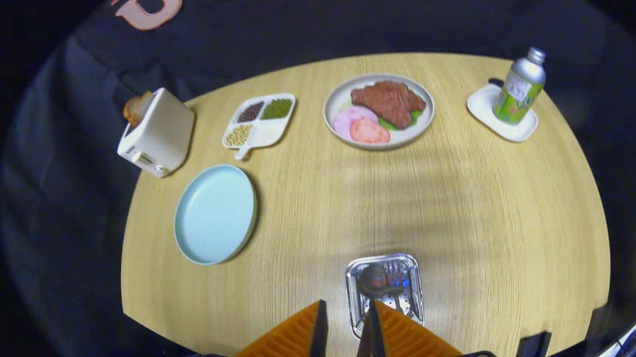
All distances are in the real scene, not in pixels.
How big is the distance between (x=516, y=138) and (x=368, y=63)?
40.0 centimetres

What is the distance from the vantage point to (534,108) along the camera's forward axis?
330 mm

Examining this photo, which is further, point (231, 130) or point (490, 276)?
point (231, 130)

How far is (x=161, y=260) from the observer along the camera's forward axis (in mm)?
434

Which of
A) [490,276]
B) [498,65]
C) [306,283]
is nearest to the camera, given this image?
[490,276]

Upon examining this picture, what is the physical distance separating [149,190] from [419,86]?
72.8 cm

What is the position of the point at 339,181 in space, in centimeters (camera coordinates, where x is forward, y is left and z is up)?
(38.7, -3.4, -0.5)

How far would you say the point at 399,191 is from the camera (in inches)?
13.48

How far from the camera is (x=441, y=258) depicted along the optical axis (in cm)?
27.4

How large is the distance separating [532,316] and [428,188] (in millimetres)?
283

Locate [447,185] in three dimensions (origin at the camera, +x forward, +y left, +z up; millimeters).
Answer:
(320, -190, -8)

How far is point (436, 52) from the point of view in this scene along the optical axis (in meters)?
0.546

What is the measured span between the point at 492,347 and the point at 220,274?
465 mm

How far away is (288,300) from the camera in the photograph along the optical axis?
31.9 centimetres

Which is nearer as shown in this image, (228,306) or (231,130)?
(228,306)

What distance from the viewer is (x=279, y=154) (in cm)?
46.0

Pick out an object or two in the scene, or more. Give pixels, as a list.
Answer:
- wire holder (384, 291)

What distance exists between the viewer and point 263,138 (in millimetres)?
481
